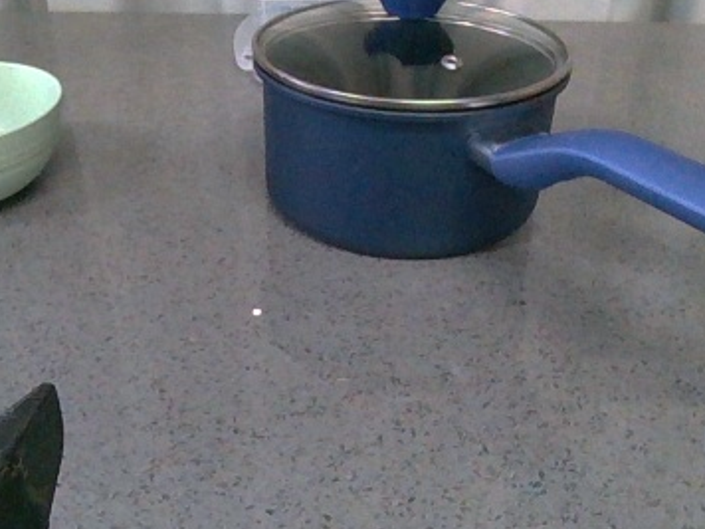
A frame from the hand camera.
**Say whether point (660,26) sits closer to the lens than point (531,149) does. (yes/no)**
No.

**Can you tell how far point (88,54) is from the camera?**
0.684 metres.

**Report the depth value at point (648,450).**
0.312 metres.

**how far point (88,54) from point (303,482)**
0.522 metres.

